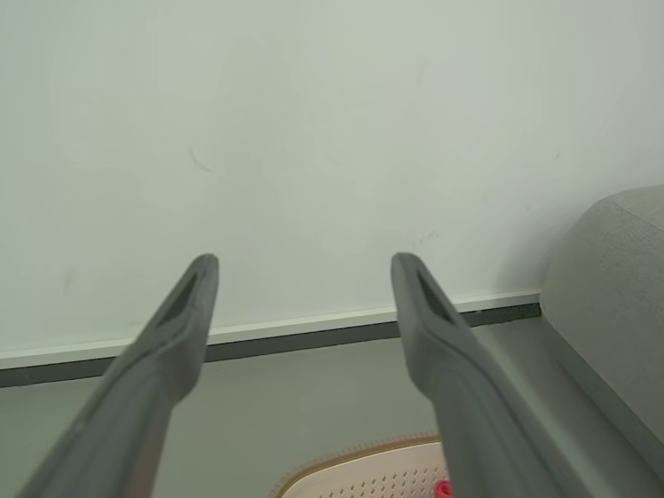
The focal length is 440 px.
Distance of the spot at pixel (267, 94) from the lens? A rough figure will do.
57 cm
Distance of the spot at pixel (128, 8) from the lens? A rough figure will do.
48 cm
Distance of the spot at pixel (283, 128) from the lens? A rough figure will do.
59 cm
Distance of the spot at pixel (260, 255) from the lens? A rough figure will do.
68 cm
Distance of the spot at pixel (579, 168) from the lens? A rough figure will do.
76 cm
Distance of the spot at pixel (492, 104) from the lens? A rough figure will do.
66 cm
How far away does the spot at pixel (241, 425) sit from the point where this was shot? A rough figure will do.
65 cm
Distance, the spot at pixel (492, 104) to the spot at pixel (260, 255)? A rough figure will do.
42 cm
